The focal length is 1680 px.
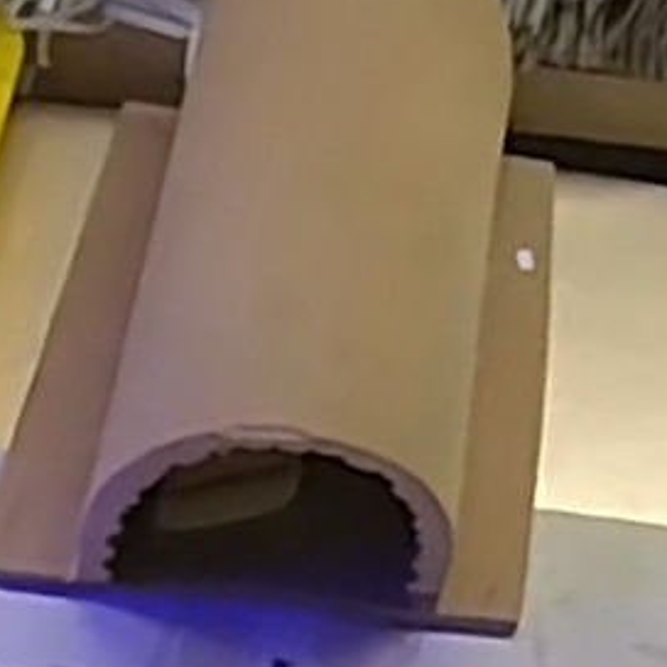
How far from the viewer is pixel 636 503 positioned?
0.549 metres

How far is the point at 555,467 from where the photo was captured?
0.553 meters

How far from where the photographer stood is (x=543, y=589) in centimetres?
53.3

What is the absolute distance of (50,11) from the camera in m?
0.597

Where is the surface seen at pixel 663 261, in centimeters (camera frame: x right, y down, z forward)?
(11.9, -2.6, 59.9)

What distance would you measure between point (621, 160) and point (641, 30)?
0.166ft

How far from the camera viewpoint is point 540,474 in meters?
0.552

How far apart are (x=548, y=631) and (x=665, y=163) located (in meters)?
0.185

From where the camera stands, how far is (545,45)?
58.5cm

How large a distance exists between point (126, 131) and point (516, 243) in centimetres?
14.6

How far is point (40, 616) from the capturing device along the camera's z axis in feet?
1.723

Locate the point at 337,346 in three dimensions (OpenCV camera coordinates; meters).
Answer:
(0.001, 0.003, 0.448)

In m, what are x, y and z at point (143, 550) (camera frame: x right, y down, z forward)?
(-0.058, 0.066, 0.527)

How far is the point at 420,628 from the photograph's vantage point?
519 mm

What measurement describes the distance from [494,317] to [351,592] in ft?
0.356

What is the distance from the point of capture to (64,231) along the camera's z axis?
1.951 ft
